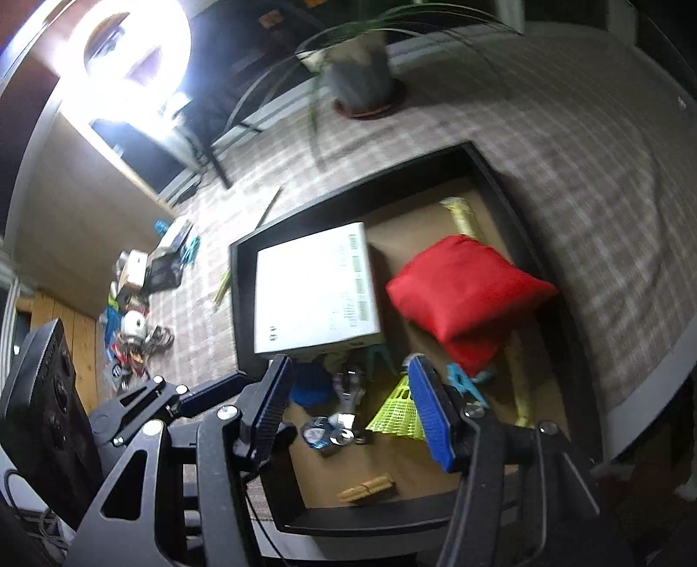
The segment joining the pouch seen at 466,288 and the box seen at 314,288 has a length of 139mm.
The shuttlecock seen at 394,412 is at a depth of 203mm.
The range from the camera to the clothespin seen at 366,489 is 211mm.
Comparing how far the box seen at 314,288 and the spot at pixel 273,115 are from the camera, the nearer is the box seen at 314,288.
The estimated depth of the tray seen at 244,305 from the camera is 297mm.
